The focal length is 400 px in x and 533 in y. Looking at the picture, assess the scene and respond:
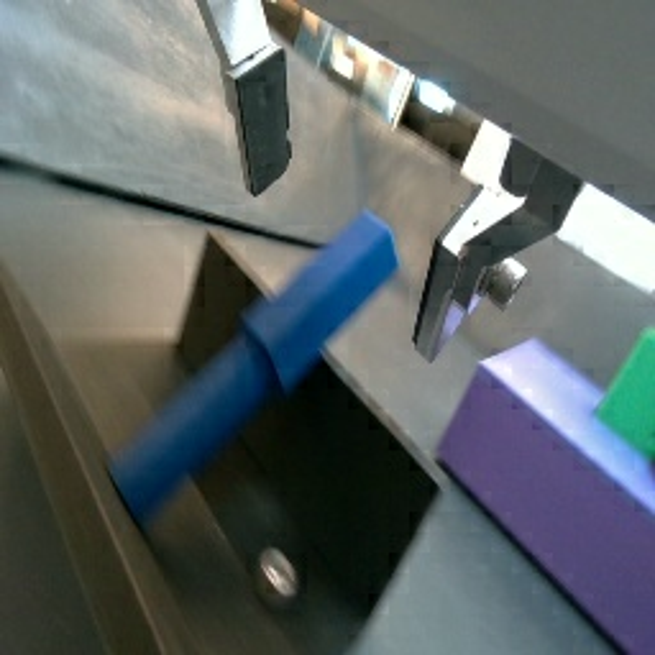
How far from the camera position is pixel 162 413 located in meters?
0.144

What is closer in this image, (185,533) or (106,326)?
(185,533)

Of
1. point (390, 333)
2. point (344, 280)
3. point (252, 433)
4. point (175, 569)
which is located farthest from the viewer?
point (390, 333)

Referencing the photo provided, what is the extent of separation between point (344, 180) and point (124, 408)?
1.555 feet

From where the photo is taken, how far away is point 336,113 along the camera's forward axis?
581mm

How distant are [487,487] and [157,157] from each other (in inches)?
11.57

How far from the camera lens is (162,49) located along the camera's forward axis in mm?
339

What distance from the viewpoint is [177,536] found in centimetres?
11.1

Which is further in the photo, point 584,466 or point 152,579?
point 584,466

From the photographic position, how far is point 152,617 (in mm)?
62

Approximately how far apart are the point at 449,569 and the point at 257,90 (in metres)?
0.166

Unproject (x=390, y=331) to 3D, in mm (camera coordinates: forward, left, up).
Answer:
(393, -69, -3)

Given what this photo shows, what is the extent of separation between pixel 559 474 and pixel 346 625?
0.463 feet

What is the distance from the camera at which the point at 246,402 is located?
11.1cm

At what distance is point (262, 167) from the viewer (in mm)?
160

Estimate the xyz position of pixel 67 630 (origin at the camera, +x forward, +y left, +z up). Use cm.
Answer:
(8.9, 5.7, -5.1)

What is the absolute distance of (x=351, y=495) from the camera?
12.7cm

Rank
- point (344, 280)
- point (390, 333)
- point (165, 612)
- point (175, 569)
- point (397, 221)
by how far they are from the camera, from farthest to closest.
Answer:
point (397, 221) → point (390, 333) → point (344, 280) → point (175, 569) → point (165, 612)

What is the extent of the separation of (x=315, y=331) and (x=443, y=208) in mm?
475

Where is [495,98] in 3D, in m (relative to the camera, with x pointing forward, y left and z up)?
(0.062, -0.027, 0.027)

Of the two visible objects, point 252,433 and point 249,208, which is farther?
point 249,208

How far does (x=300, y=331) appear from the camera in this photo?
4.61 inches

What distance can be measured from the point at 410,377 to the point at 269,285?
0.127m
